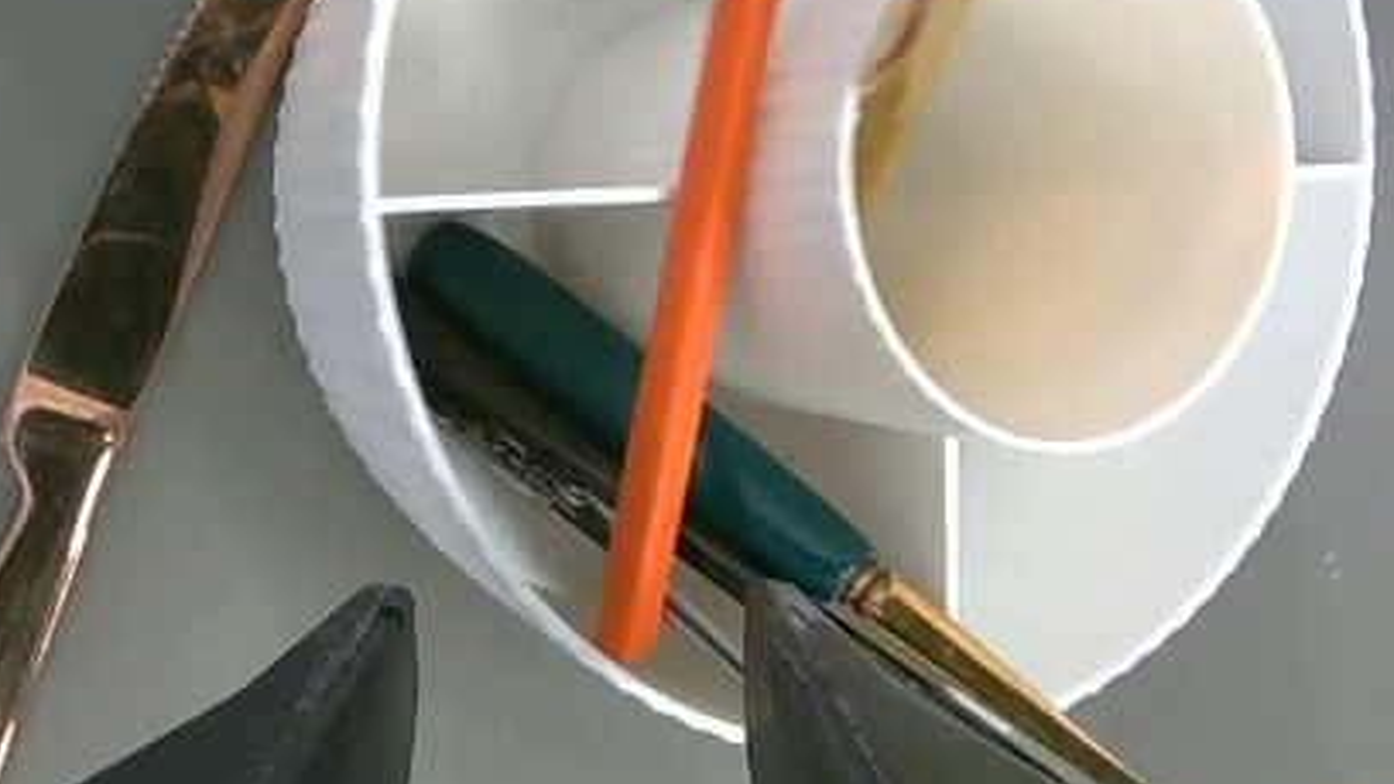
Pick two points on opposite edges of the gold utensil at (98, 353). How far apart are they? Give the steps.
True size ≈ 2.0 cm
Edge pixels: (38, 328), (152, 375)
Size in pixels = √((152 − 38)² + (375 − 328)²) = 123 px
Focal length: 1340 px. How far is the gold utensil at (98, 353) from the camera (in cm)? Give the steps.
Depth = focal length × true size ÷ size in pixels = 1340 × 2.0 ÷ 123 = 21.8 cm
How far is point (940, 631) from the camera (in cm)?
17.1
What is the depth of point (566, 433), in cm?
18.1
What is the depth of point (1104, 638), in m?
0.19
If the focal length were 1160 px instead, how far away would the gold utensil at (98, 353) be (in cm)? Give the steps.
Depth = focal length × true size ÷ size in pixels = 1160 × 2.0 ÷ 123 = 18.9 cm
